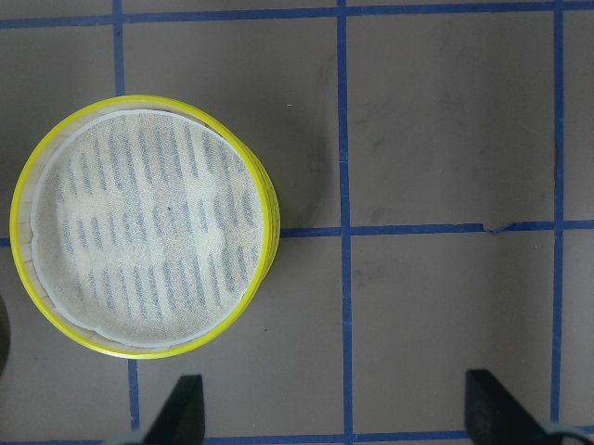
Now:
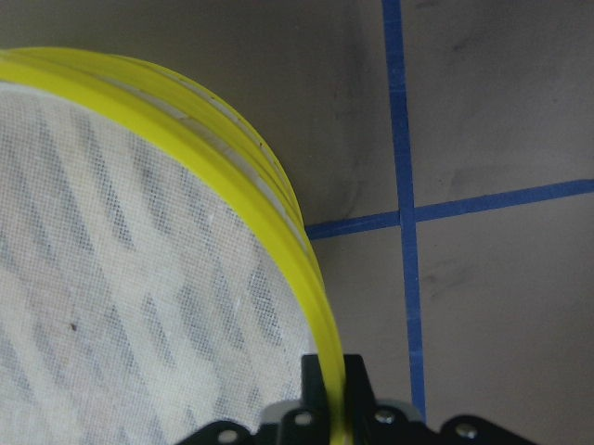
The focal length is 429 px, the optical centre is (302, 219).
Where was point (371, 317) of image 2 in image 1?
[321, 292]
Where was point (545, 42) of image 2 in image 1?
[423, 146]
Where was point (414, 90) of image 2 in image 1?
[352, 162]
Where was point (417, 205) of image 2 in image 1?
[351, 225]
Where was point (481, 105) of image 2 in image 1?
[388, 174]
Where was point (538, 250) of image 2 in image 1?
[424, 264]
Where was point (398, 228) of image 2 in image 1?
[340, 238]
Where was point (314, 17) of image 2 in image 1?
[304, 122]
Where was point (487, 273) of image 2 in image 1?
[393, 274]
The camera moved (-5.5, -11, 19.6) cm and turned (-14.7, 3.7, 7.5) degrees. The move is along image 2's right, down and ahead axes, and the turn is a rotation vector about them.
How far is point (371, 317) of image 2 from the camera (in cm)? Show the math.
In image 1: (321, 292)
Lens distortion: small
Without the rotation = (321, 292) rotated by (14.7, -3.7, -7.5) degrees = (295, 180)
Disparity in y = 180 − 317 = -137 px
Pixels from centre = 180 − 219 = -39 px
Depth = (focal length × move down − pixels from centre × move ahead) ÷ disparity = (429 × (-11) − (-39) × 19.6) ÷ (-137) = (-4719 − (-764.4)) ÷ (-137) = -3954.6 ÷ (-137) = 28.9 cm
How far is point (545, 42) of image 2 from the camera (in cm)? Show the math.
In image 1: (423, 146)
Lens distortion: small
Without the rotation = (423, 146) rotated by (14.7, -3.7, -7.5) degrees = (384, 12)
Disparity in x = 384 − 545 = -161 px
Pixels from centre = 384 − 302 = 82 px
Depth = (focal length × move right − pixels from centre × move ahead) ÷ disparity = (429 × (-5.5) − 82 × 19.6) ÷ (-161) = (-2359.5 − 1607.2) ÷ (-161) = -3966.7 ÷ (-161) = 24.6 cm
